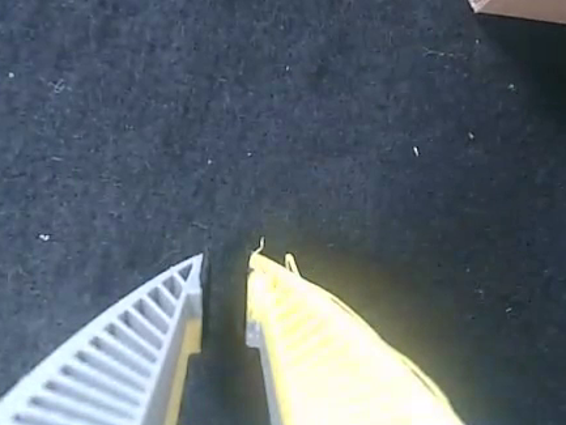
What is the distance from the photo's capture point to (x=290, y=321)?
10.8 cm

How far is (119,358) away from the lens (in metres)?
0.098

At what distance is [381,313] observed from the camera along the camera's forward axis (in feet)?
0.463

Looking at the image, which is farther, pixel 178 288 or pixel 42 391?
pixel 178 288

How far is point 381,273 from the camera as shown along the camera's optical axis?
0.141 m

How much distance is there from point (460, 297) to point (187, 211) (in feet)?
0.221

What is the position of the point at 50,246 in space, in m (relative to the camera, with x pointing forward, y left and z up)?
(0.137, 0.054, -0.008)

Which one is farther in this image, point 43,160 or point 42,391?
point 43,160

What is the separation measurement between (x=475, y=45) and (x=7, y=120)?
112mm

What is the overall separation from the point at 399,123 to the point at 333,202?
0.025m

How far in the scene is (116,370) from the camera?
0.095m

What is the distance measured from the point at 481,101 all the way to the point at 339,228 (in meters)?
0.046

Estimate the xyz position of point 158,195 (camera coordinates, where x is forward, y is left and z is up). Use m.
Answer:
(0.138, 0.029, 0.004)

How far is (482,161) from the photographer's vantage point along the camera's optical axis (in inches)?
5.63

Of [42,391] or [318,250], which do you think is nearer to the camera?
[42,391]

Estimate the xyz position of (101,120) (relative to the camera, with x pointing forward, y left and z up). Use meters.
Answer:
(0.138, 0.043, 0.021)

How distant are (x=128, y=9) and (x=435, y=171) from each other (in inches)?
3.25

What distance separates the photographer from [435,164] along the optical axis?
0.142m

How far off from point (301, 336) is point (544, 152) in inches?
3.17

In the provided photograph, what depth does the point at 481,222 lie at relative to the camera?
14.3cm

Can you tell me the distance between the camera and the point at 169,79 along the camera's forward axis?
13.9cm
